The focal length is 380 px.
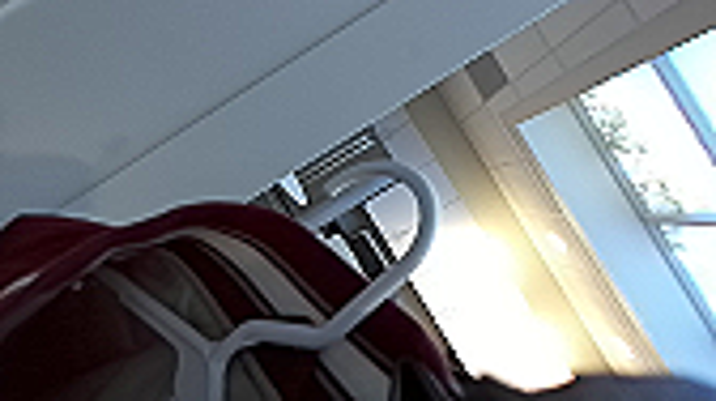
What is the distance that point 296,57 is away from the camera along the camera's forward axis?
440mm

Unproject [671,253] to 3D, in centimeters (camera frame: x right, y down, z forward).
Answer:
(268.8, 36.4, 320.6)

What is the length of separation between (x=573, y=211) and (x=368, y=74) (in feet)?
10.782

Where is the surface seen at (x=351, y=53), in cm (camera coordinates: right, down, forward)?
(-0.1, -18.1, 43.8)

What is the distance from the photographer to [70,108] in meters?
0.435

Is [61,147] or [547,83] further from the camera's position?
[547,83]

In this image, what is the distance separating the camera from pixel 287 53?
0.443 metres

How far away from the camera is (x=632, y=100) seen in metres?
2.544

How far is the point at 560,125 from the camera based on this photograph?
3.058 metres

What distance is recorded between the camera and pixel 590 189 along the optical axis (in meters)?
3.159

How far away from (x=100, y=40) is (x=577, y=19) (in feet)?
7.602

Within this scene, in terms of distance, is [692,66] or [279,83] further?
[692,66]

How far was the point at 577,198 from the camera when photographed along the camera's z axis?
124.72 inches

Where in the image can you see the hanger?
[364,305]

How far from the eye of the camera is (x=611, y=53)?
1.955 m

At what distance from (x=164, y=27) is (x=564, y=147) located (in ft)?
10.851

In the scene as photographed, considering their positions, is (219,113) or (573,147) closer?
(219,113)

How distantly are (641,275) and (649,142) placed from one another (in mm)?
1258
